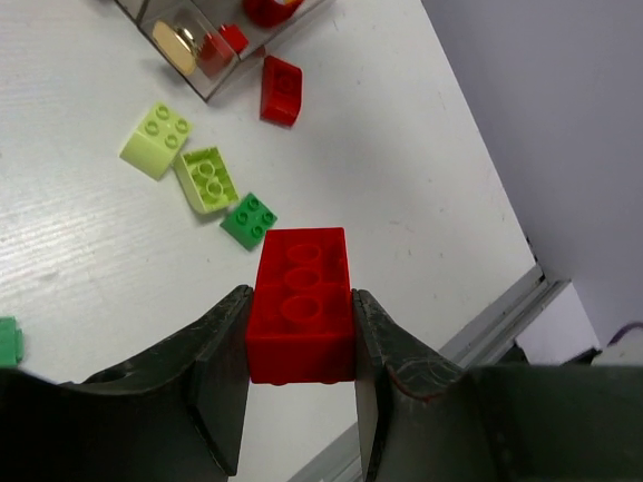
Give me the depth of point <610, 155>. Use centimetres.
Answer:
55.7
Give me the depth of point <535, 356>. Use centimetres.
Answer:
55.5
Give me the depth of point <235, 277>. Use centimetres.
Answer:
34.8
